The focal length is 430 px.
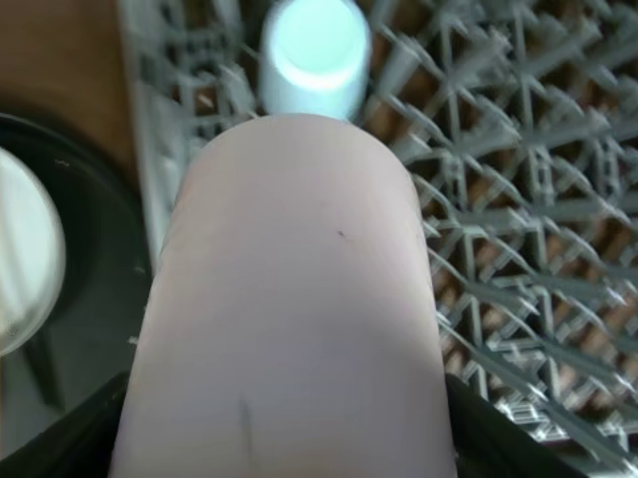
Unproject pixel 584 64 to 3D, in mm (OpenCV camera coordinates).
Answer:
(200, -133, 347)

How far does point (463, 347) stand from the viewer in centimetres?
34.9

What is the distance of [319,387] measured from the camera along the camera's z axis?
63 millimetres

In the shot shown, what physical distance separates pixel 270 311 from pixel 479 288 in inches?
11.78

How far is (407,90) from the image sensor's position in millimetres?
345

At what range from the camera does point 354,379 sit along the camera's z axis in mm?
66

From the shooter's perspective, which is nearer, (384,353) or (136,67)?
(384,353)

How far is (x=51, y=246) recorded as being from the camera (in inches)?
13.21

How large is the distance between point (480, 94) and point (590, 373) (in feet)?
0.691

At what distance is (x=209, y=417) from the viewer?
2.39 inches

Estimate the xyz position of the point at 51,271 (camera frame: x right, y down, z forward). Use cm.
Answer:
(-22.3, 2.7, 33.6)

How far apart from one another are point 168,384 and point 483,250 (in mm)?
318

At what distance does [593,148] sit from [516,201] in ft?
0.230

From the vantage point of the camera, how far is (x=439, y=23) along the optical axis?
0.346 metres

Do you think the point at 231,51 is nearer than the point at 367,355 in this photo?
No

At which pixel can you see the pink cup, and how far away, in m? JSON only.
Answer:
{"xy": [291, 292], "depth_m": 0.072}

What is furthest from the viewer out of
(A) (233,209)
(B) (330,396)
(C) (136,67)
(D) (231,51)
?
(D) (231,51)

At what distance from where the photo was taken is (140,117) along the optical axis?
0.804ft
